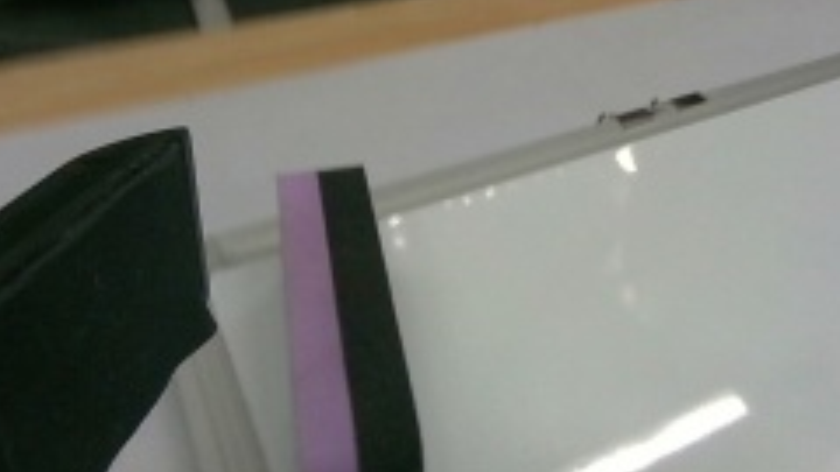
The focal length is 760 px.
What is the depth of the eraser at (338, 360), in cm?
18.5
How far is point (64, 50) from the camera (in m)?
1.514
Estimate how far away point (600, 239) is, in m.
0.298
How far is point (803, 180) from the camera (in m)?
0.337
